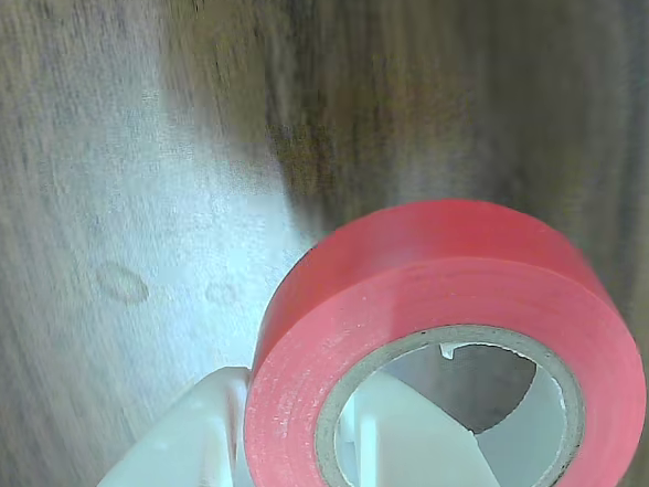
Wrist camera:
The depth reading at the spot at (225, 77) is thirteen centimetres.
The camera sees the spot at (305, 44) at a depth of twelve centimetres.
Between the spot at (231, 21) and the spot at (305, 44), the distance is three centimetres.
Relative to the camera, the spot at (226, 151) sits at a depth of thirteen centimetres.
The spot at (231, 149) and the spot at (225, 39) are five centimetres apart.
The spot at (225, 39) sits twelve centimetres from the camera.
